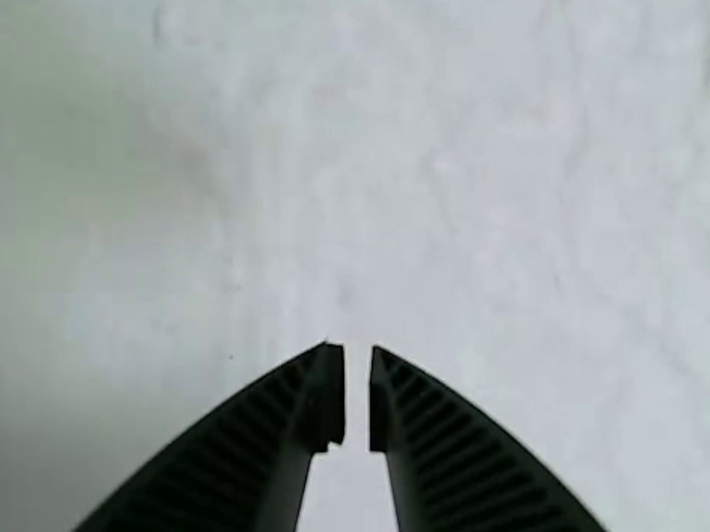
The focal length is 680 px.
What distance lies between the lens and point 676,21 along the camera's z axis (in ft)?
0.536

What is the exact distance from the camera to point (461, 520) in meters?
0.089

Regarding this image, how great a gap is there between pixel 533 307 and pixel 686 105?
6.3cm

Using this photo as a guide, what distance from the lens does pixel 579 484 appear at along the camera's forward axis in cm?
19.3

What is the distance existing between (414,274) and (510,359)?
0.036 metres

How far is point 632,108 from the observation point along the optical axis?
0.169 metres

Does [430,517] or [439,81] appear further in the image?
[439,81]

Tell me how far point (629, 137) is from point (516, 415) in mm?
81

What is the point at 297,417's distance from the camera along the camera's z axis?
0.112m

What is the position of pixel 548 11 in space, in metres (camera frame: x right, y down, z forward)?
(0.047, -0.062, 0.165)

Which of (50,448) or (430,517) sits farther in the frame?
(50,448)

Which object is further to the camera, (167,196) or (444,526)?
(167,196)

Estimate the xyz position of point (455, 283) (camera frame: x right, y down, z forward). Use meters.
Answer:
(0.027, 0.005, 0.183)

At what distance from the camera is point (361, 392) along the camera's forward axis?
0.193 metres

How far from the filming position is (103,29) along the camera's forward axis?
0.580 ft

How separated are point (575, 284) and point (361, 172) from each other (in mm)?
64

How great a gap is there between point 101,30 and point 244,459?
12.6cm

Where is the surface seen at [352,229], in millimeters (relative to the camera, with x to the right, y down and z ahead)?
(-1, -10, 182)

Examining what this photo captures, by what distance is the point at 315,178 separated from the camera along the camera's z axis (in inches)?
7.08

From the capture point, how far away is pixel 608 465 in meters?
0.191
